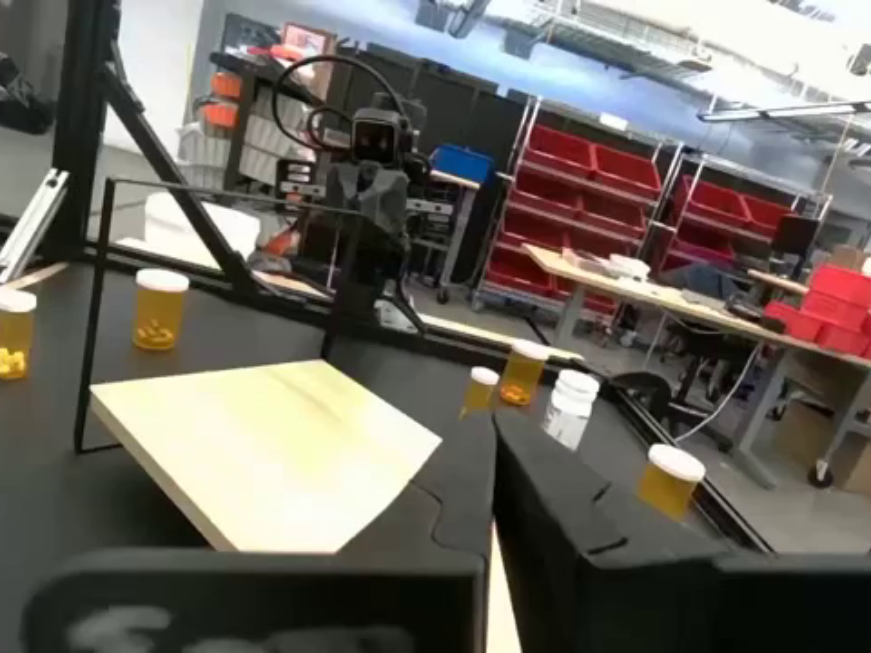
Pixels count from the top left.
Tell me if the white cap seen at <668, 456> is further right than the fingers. yes
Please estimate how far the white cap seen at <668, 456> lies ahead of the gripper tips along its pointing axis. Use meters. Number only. 0.328
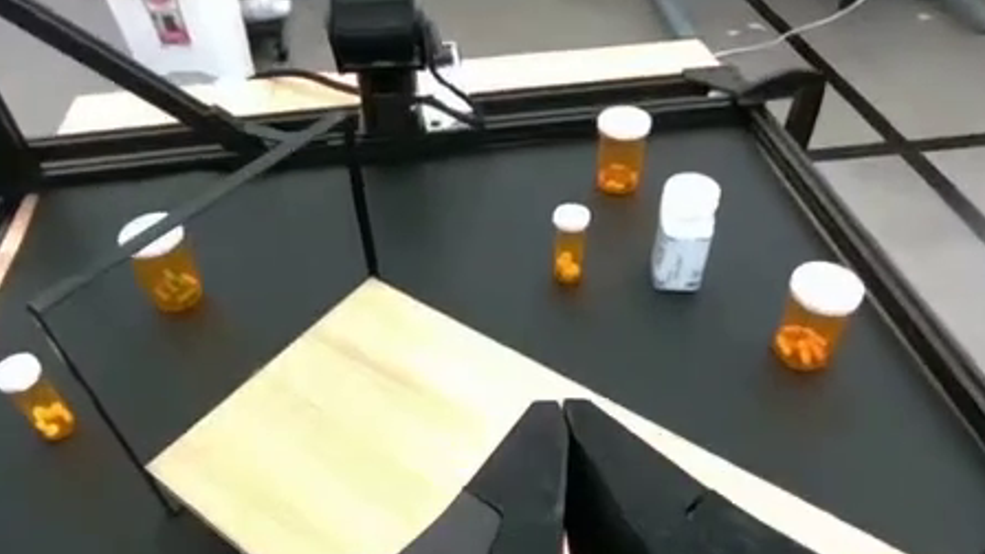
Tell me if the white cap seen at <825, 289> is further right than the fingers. yes
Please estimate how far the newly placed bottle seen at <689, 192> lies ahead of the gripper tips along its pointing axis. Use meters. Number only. 0.423
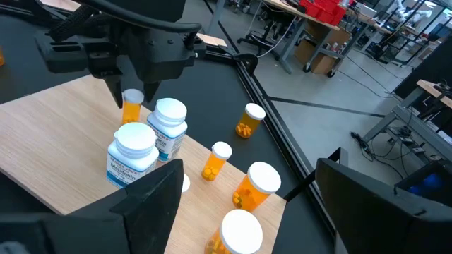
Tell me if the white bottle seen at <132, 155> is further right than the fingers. no
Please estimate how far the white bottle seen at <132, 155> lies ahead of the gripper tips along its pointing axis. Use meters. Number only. 0.115
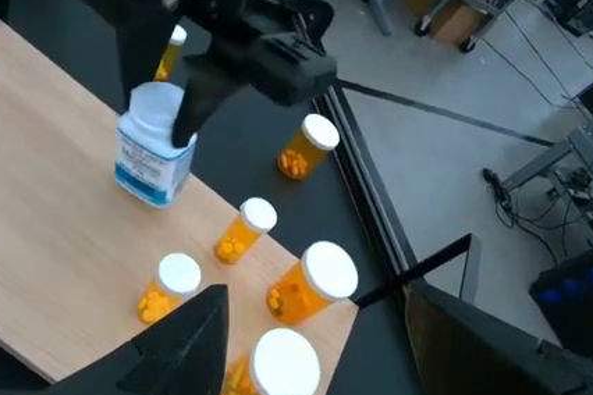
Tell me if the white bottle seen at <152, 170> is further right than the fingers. no
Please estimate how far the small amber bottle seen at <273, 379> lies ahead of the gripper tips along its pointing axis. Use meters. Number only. 0.112
